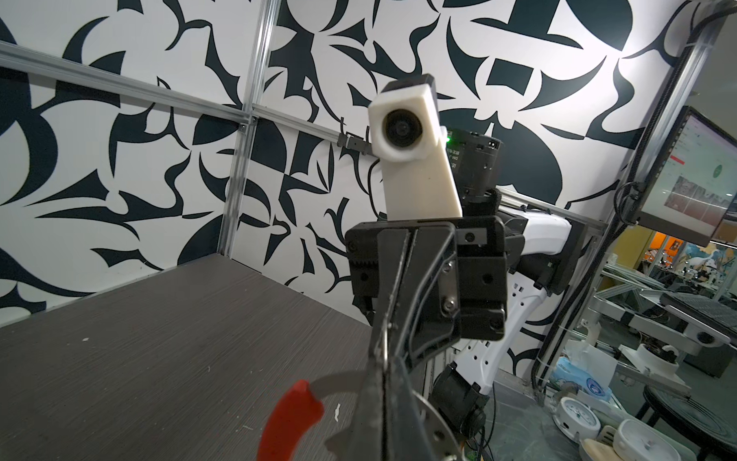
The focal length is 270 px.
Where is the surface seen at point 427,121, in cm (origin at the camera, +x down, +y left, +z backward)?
(-4.9, -2.9, -12.9)

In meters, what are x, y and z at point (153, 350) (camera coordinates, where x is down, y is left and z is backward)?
(0.204, 0.390, -0.531)

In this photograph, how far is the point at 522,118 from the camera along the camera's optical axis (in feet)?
2.13

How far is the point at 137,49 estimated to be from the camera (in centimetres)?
55.0

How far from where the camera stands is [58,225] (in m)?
0.55

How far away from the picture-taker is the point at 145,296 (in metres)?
0.65

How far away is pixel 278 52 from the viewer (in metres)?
0.80

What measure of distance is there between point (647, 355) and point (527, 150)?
3.063 ft

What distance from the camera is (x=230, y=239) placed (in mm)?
949

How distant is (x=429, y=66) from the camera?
69.0 cm

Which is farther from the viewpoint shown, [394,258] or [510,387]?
[510,387]

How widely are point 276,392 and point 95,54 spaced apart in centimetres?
64.9

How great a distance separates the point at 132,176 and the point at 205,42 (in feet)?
1.11

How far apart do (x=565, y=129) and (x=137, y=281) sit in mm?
1083

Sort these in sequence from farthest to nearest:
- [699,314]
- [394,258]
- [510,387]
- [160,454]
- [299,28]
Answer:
1. [299,28]
2. [510,387]
3. [699,314]
4. [160,454]
5. [394,258]

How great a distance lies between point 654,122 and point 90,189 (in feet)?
3.88

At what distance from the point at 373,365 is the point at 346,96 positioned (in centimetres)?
78.4

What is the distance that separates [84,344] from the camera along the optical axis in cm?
50.7

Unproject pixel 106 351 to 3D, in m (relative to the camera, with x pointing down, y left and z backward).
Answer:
(0.193, 0.450, -0.507)

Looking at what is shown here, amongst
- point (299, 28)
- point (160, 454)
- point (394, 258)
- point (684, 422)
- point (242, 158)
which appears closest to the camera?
point (394, 258)

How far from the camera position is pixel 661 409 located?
112.5cm

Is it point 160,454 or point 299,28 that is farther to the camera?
point 299,28
